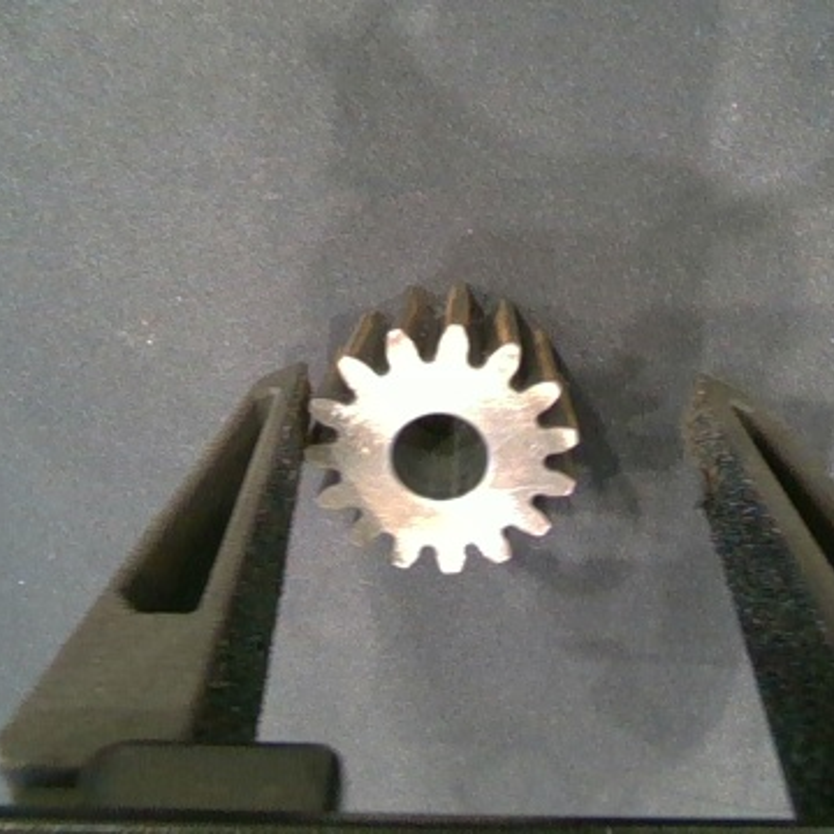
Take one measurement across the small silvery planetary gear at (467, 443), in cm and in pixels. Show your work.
True span ≈ 3.9 cm
Edge pixels: (335, 365), (556, 495)
Span in the image = √((556 − 335)² + (495 − 365)²) = 256 px
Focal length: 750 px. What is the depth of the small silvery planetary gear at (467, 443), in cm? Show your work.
Depth = focal length × true span ÷ span in the image = 750 × 3.9 ÷ 256 = 11.4 cm
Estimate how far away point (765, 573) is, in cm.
9.2
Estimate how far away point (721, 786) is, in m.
0.174
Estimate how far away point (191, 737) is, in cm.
6.5
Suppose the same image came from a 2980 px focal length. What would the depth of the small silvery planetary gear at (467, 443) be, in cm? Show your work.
Depth = focal length × true span ÷ span in the image = 2980 × 3.9 ÷ 256 = 45.4 cm
